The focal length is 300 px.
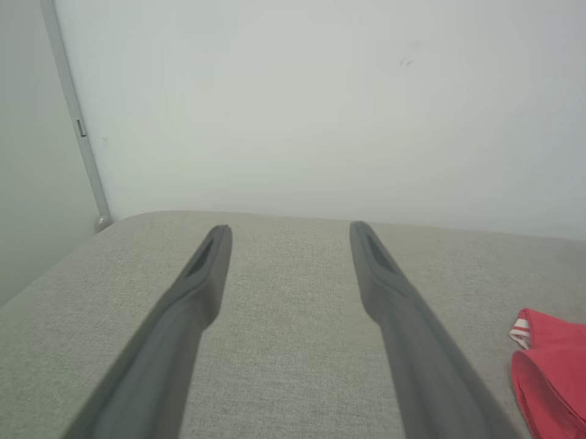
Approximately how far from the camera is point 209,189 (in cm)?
70.0

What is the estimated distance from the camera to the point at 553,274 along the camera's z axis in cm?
36.5

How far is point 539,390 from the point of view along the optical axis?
217 millimetres

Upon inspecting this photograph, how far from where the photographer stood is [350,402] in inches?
9.04

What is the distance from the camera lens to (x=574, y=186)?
589 millimetres

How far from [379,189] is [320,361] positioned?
455 mm

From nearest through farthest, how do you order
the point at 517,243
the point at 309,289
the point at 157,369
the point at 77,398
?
the point at 157,369 < the point at 77,398 < the point at 309,289 < the point at 517,243

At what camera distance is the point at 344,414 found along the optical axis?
8.75 inches

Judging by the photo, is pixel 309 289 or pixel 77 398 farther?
pixel 309 289

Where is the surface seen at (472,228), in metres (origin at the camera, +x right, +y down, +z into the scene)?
(0.404, 0.021, 0.653)

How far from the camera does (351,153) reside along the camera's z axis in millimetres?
614

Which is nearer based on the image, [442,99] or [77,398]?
[77,398]

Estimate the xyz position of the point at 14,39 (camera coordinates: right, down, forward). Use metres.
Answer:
(-0.471, -0.304, 0.489)

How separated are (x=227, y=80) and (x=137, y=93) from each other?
19.6cm

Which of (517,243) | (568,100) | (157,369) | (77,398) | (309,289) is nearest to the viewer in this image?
(157,369)

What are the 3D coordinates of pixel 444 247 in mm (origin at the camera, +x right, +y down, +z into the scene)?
(219, 40, 424)

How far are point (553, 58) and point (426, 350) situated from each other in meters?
0.69

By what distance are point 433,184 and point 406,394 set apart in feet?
2.07

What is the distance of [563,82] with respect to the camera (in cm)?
50.4

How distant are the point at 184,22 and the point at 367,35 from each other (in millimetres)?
337

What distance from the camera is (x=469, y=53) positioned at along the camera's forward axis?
506mm

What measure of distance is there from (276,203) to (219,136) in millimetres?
190

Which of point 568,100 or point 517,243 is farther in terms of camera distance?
point 568,100
